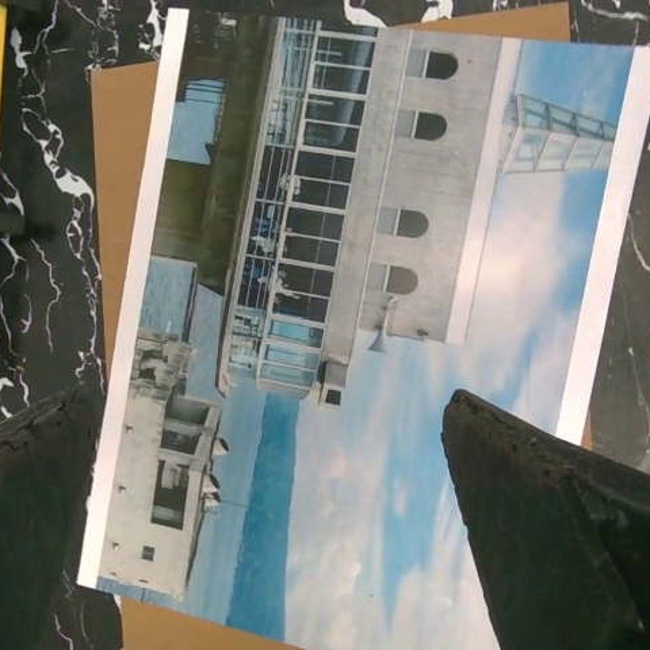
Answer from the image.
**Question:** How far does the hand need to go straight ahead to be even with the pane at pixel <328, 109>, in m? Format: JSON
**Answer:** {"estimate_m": 0.260}

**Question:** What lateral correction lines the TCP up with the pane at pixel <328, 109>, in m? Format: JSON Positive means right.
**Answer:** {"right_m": 0.035}

